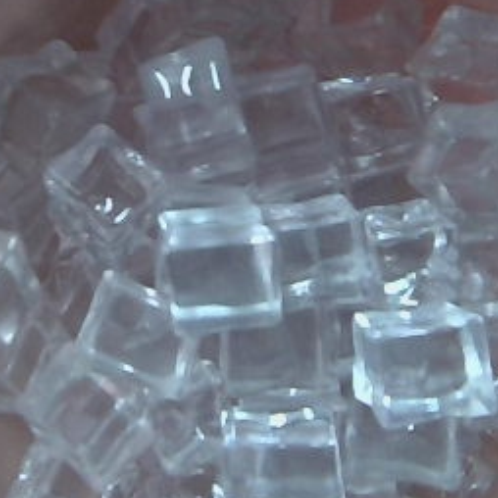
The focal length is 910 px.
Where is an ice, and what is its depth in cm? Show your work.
Location: (424, 369)
Opposite edges: (353, 373), (487, 354)
Apparent size = sqrt((487 - 353)**2 + (373 - 354)**2) = 135 px
Actual size ~ 2.9 cm
Depth = focal length * actual size / apparent size = 910 * 2.9 / 135 = 19.5 cm
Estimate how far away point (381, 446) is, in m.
0.209
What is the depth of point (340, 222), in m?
0.206
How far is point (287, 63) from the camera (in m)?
0.216
